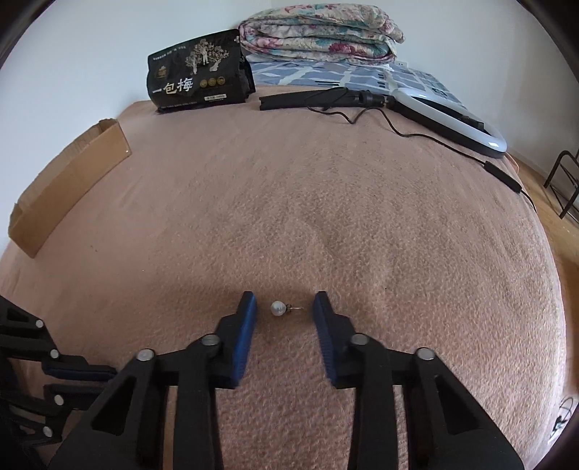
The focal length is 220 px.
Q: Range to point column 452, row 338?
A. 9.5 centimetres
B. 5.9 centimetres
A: A
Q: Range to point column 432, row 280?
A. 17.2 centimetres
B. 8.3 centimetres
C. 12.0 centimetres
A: C
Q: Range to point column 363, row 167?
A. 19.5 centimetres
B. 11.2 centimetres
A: A
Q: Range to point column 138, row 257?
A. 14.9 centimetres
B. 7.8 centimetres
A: A
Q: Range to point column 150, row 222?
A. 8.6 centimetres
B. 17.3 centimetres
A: B
